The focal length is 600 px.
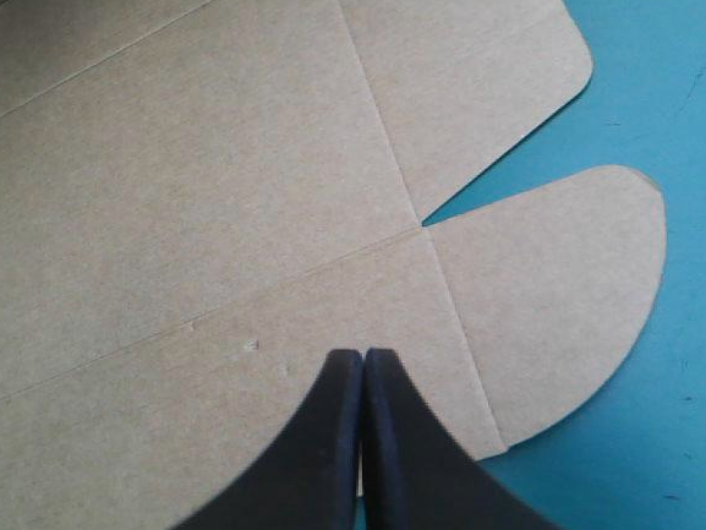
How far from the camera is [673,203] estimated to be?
23.7 centimetres

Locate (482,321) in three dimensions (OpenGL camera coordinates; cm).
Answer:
(5.4, -2.3, -25.1)

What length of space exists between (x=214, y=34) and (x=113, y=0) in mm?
86

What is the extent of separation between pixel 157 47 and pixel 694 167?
0.288 metres

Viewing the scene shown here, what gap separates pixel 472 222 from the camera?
0.862 ft

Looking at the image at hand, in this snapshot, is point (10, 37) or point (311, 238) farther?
point (10, 37)

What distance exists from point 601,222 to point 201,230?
190mm

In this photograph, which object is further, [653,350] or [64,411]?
[64,411]

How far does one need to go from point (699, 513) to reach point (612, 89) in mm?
165

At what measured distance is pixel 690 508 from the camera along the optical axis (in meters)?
0.213

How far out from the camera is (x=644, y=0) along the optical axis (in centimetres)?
25.9

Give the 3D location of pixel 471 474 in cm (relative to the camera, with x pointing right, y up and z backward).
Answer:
(1.5, -2.6, -7.8)

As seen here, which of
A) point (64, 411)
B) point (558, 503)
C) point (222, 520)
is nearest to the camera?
point (222, 520)

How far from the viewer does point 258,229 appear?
299mm

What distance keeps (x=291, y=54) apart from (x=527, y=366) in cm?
19.8

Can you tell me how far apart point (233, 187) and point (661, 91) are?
202 mm

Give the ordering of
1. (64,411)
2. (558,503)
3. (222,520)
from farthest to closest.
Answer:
(64,411)
(558,503)
(222,520)

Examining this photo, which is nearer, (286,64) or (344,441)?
(344,441)

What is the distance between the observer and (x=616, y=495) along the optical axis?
0.727 feet

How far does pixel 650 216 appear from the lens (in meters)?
0.239

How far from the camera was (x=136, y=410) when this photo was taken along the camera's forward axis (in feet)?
0.980

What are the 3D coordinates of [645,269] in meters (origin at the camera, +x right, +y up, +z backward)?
(0.113, -0.002, -0.235)

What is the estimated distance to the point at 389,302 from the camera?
26.6cm
